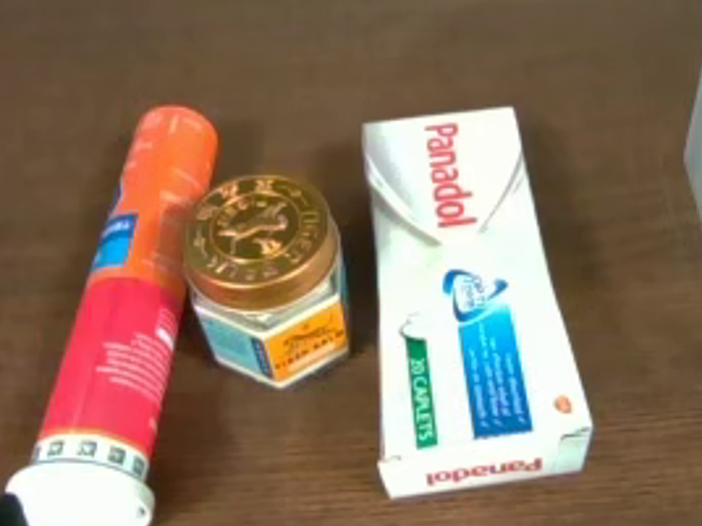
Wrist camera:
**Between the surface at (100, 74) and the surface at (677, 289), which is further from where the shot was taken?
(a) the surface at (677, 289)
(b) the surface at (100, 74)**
b

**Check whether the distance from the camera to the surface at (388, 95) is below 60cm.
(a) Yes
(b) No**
a

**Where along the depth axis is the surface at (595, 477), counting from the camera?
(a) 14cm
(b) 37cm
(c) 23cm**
c

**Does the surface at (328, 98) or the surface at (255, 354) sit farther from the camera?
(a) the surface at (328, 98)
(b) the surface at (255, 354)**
a

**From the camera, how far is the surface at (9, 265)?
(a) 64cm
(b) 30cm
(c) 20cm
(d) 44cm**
b

